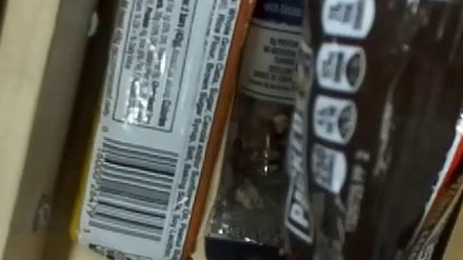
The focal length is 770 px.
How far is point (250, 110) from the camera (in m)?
0.246
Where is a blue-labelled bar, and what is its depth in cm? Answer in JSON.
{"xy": [269, 47], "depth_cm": 23.8}
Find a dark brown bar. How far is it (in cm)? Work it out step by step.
Location: (389, 84)
Endpoints: (300, 91), (457, 116)
Span in pixels = √((457 − 300)² + (116 − 91)²) = 159 px
Actual span ≈ 2.4 cm
Distance = focal length × actual span / span in pixels = 770 × 2.4 / 159 = 11.6 cm
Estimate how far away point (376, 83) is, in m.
0.115
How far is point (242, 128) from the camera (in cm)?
24.9
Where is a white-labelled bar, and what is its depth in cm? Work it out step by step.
Location: (162, 84)
Endpoints: (108, 62), (232, 91)
Span in pixels = √((232 − 108)² + (91 − 62)²) = 127 px
Actual span ≈ 3.9 cm
Distance = focal length × actual span / span in pixels = 770 × 3.9 / 127 = 23.6 cm
